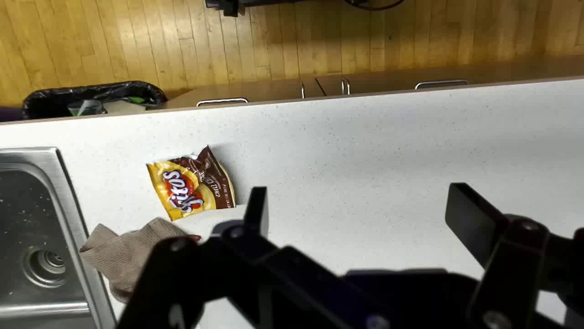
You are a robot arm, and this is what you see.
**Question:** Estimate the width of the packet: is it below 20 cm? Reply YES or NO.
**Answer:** YES

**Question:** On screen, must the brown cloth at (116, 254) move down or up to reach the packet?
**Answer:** up

